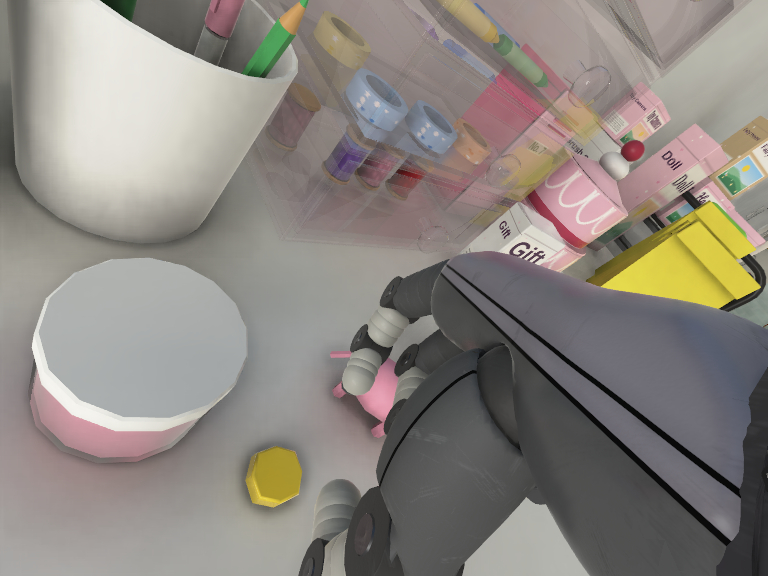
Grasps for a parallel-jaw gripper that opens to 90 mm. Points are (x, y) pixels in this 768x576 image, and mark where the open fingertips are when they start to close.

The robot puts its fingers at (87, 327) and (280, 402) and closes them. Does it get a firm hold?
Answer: No

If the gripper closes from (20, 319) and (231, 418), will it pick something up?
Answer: Yes

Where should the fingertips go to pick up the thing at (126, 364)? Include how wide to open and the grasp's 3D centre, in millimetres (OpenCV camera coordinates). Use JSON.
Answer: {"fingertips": [[6, 326], [240, 399]], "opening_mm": 90, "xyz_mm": [-103, 33, 164]}

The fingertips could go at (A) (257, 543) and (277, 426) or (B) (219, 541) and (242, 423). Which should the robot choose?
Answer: A

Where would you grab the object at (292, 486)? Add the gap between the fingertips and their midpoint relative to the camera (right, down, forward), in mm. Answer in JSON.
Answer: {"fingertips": [[260, 528], [277, 436]], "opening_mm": 41, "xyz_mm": [-54, 91, 186]}

